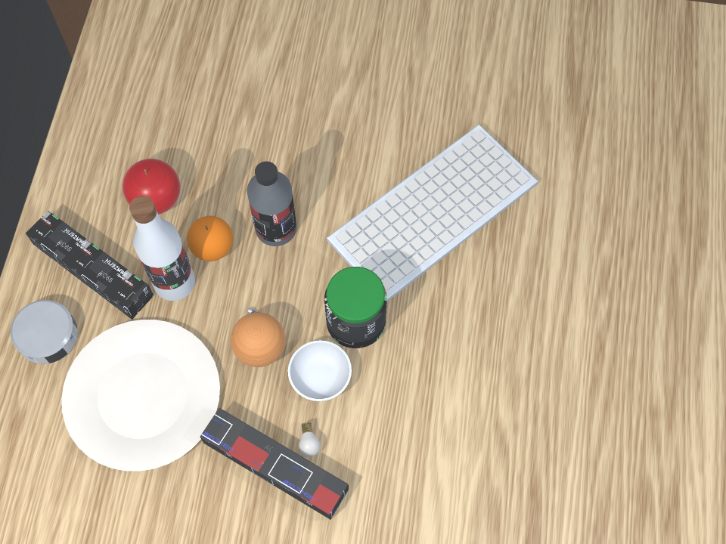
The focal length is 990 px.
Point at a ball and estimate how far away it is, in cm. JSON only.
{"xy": [258, 339], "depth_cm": 130.6}
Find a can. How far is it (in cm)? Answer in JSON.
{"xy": [44, 332], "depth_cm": 134.9}
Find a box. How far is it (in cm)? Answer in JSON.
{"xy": [90, 264], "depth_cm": 138.6}
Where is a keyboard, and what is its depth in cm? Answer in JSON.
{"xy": [433, 211], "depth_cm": 144.6}
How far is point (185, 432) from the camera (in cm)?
131.7
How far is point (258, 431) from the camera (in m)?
1.293
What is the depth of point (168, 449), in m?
1.307
